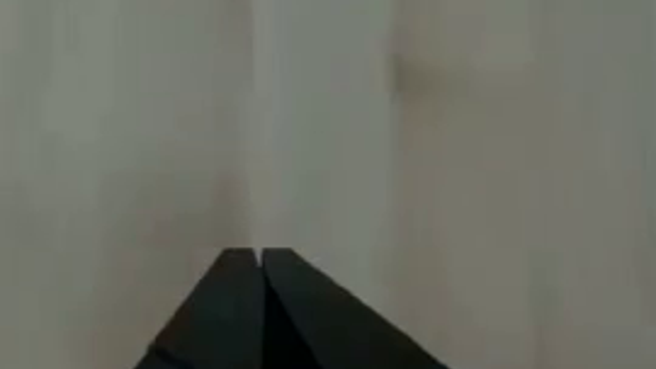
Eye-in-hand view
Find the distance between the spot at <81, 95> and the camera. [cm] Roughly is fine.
23

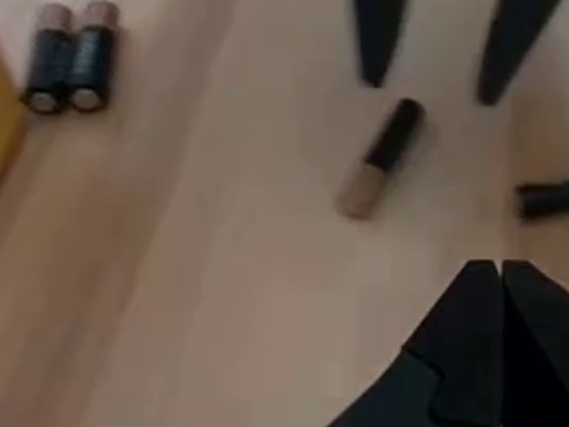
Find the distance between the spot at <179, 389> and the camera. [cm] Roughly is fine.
19

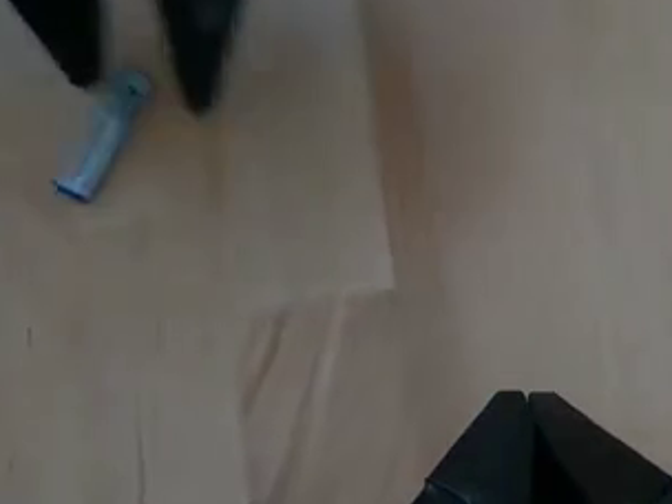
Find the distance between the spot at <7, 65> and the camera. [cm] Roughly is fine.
25

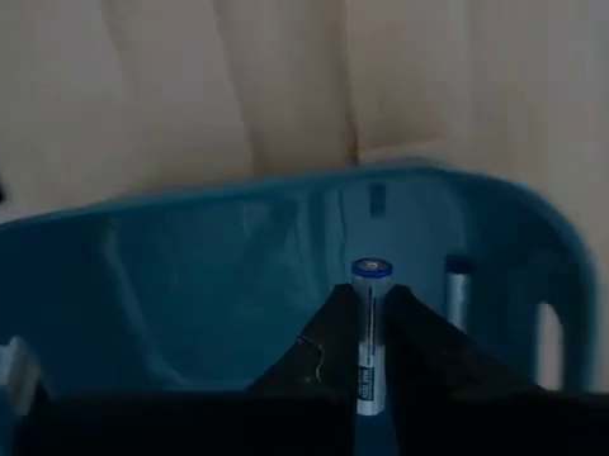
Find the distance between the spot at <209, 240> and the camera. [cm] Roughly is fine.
20

